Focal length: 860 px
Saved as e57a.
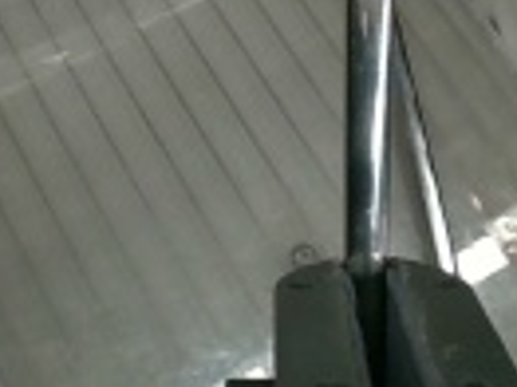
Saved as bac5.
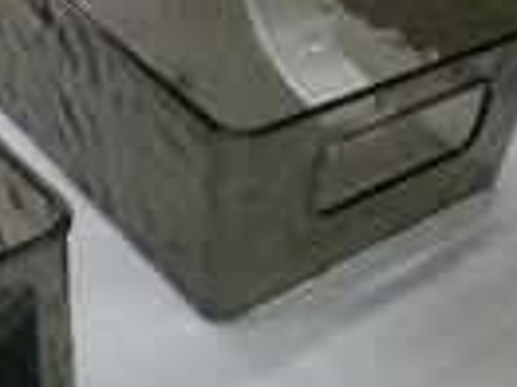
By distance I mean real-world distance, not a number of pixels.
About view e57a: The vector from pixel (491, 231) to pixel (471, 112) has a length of 3.2 cm.
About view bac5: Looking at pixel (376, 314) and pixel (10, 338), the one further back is pixel (376, 314).
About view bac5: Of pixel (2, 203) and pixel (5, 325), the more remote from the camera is pixel (2, 203).
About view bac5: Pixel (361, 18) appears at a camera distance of 39.1 cm.
